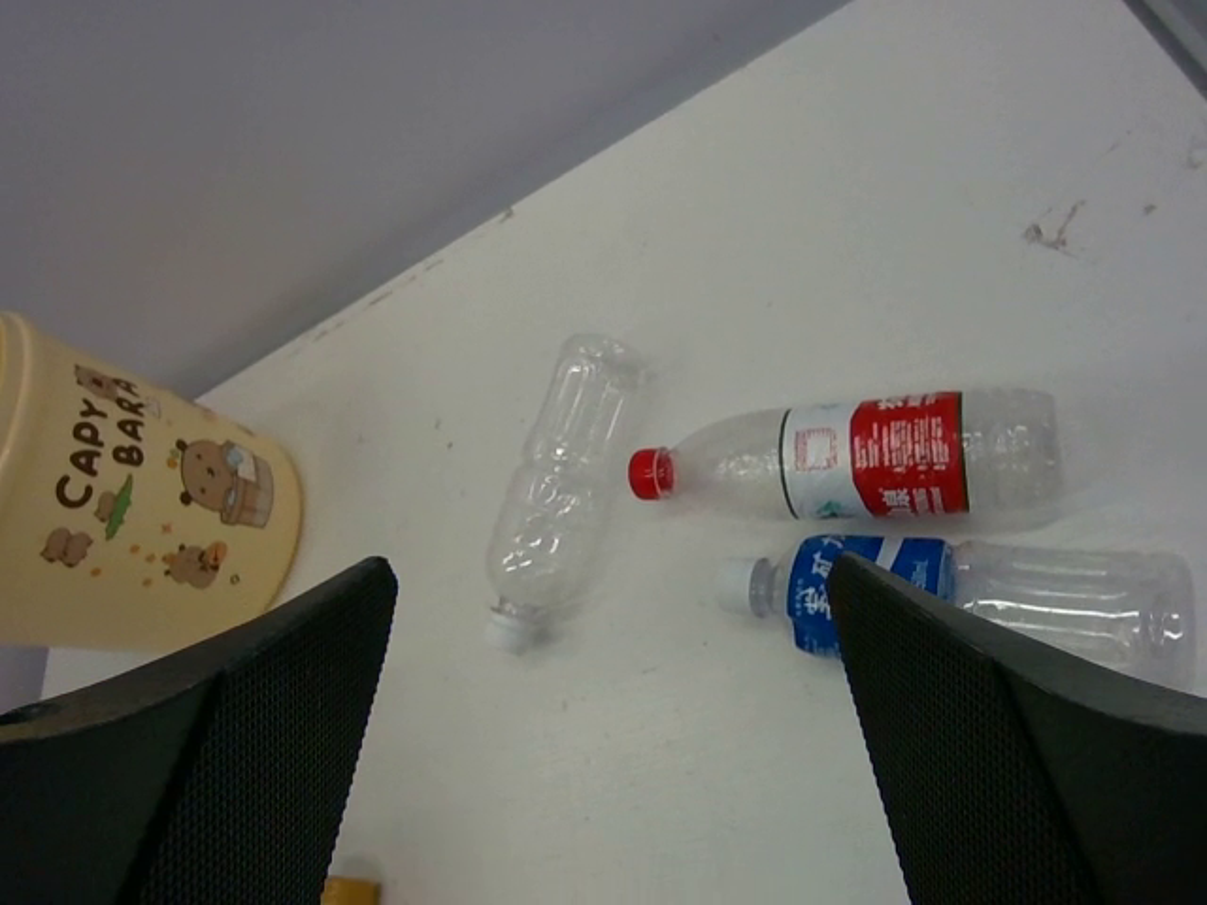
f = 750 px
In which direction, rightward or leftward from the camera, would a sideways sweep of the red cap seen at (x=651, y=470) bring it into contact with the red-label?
Rightward.
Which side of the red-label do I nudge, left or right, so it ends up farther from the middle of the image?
Left.
